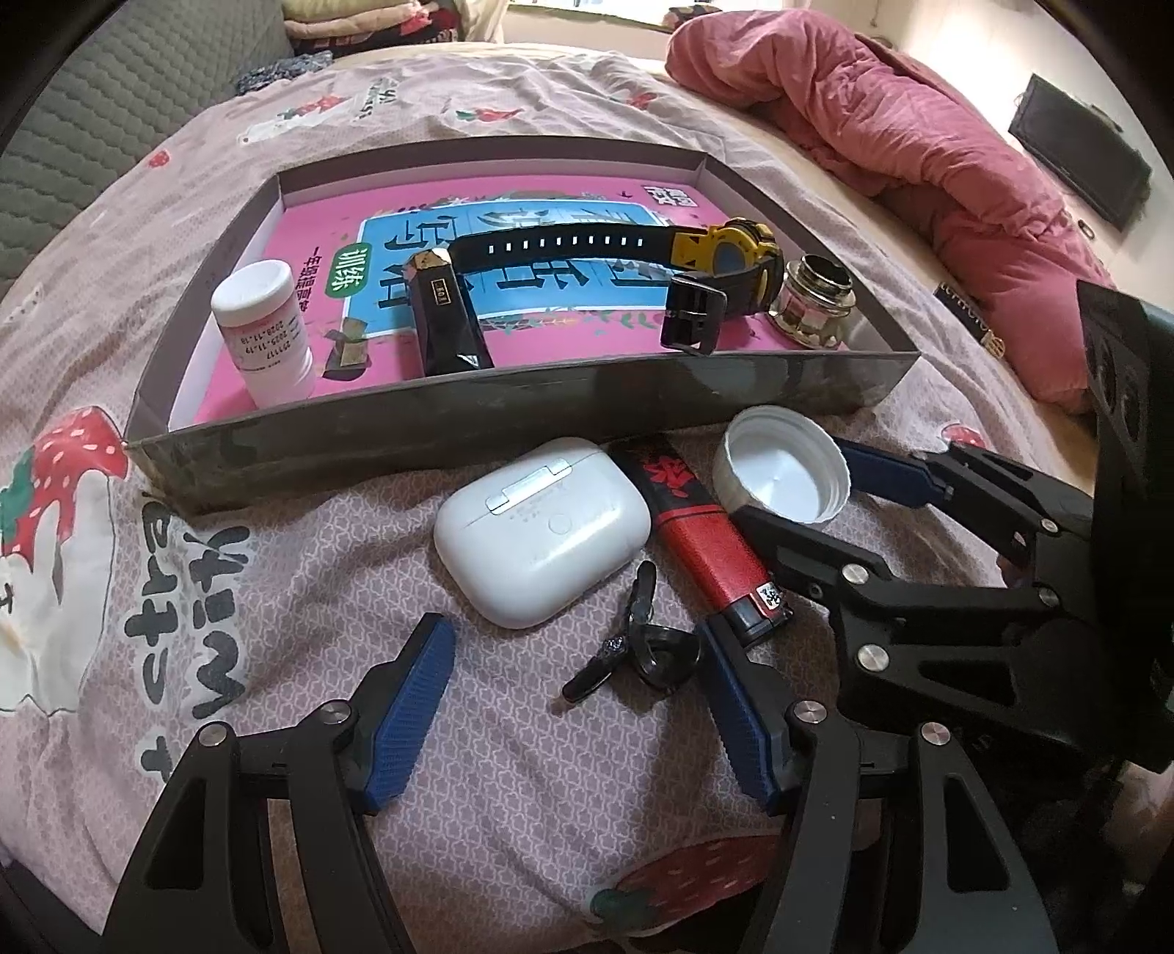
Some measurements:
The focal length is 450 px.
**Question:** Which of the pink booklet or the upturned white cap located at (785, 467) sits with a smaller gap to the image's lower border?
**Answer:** the upturned white cap

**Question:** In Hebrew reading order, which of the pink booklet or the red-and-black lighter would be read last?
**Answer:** the pink booklet

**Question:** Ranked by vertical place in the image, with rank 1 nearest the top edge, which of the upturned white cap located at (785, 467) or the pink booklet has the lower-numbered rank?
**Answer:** the pink booklet

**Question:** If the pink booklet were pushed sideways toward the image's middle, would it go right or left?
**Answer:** right

